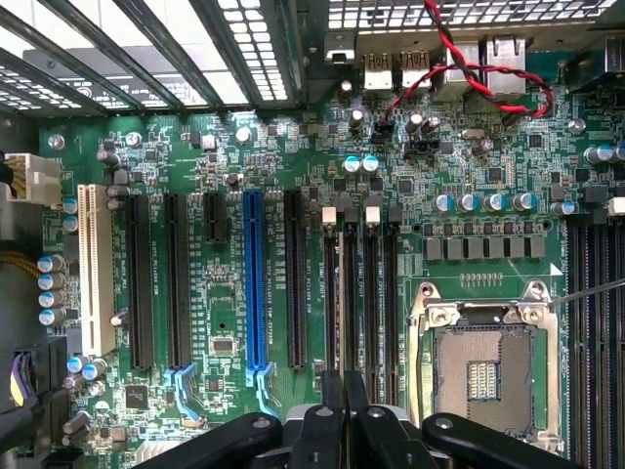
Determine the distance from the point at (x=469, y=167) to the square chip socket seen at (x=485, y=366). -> 4.1 in
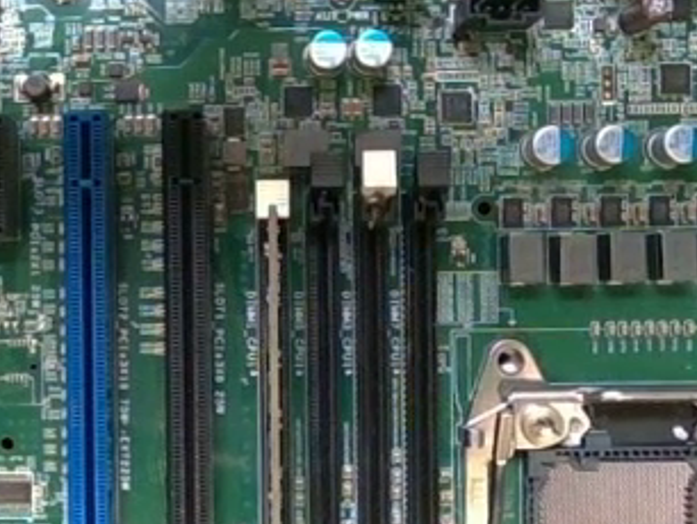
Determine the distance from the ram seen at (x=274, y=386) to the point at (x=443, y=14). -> 3.4 in
